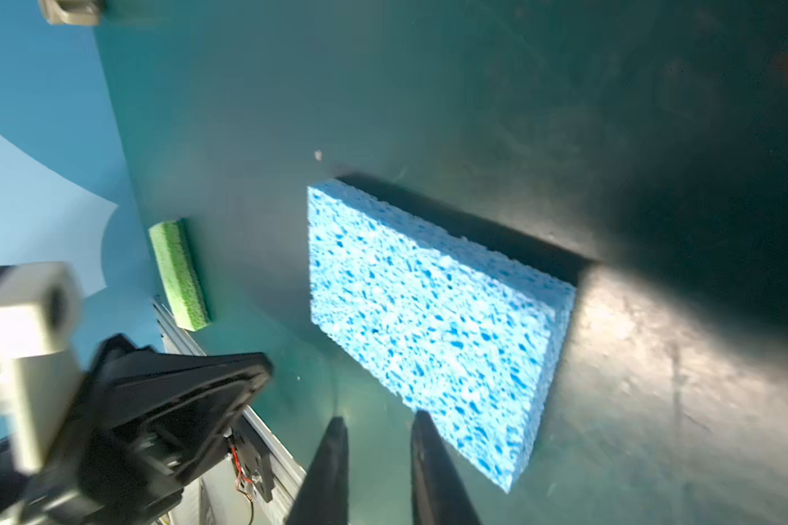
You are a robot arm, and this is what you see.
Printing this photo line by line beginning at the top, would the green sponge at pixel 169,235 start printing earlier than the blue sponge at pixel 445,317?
yes

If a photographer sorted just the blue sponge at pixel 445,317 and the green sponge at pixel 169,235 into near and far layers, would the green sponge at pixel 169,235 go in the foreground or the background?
the background

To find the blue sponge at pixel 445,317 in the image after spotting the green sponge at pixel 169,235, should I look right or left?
right

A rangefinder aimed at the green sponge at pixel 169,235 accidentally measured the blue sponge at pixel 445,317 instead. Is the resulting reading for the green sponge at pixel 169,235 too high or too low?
too low

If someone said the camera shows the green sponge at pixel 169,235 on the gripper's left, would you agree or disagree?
agree

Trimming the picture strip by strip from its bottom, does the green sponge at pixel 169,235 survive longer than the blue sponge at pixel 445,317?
yes

